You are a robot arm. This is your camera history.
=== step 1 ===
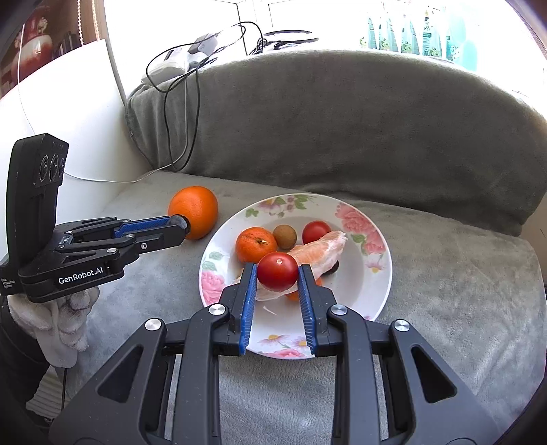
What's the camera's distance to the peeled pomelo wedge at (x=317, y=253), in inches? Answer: about 5.9 in
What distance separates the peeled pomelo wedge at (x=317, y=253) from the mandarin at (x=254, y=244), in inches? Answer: about 2.7 in
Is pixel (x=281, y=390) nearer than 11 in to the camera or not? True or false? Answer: true
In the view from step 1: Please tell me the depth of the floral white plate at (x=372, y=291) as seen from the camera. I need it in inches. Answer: about 6.0 in
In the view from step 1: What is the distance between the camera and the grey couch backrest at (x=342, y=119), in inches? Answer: about 8.9 in
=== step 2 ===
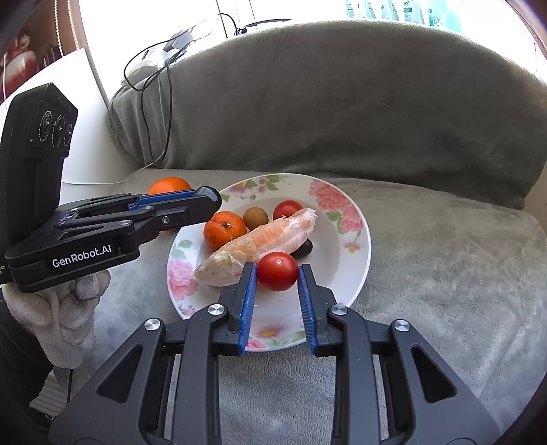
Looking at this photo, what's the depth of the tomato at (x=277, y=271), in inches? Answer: about 4.5 in
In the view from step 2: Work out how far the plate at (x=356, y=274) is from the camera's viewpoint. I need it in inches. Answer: about 5.3 in
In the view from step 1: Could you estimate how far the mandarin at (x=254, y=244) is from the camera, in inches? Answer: about 7.7 in
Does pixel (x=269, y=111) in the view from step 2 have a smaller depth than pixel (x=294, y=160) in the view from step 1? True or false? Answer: true
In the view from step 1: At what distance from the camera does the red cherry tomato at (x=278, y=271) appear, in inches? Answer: about 4.5 in
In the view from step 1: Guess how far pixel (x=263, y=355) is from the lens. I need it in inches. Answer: about 4.9 in
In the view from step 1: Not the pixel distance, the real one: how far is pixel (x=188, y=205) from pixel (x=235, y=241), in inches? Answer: about 2.7 in
